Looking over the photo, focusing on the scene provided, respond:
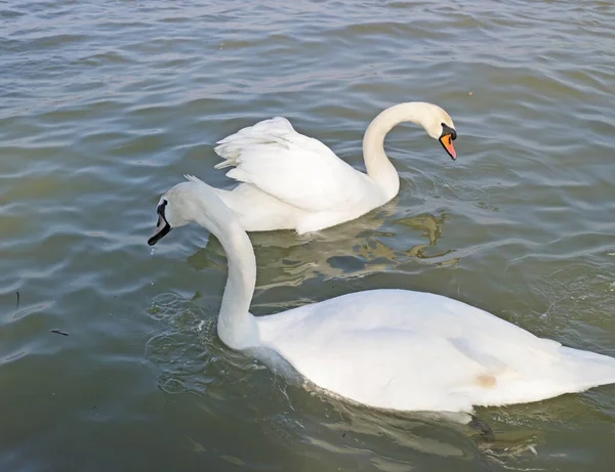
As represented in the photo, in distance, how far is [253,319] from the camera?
4.38 metres

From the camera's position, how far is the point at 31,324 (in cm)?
466

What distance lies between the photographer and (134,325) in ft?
15.5

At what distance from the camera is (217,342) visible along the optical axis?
4.55 meters

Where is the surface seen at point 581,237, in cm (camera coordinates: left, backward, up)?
(-207, -573, -1)

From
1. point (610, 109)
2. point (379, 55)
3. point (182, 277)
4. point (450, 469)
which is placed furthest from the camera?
point (379, 55)

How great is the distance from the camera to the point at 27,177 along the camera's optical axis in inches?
255

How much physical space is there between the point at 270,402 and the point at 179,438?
52 cm

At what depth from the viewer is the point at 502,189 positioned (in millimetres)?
6586

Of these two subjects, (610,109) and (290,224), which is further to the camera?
(610,109)

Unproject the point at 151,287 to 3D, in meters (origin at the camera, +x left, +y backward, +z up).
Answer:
(1.06, -5.14, -0.35)

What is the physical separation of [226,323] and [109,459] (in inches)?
41.4

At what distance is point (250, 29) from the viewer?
10852 millimetres

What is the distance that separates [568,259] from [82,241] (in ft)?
11.6

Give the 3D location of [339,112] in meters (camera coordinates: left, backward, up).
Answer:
(-0.35, -8.19, 1.34)

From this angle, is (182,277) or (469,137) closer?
(182,277)

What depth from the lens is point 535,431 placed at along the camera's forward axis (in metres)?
3.87

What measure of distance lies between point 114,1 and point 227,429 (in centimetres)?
970

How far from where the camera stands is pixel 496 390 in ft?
12.5

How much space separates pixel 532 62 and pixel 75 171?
5.82m

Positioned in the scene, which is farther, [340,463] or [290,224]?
[290,224]

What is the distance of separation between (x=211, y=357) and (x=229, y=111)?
4.25 m

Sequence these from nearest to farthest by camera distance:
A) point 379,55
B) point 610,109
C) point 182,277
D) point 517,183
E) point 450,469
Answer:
point 450,469, point 182,277, point 517,183, point 610,109, point 379,55
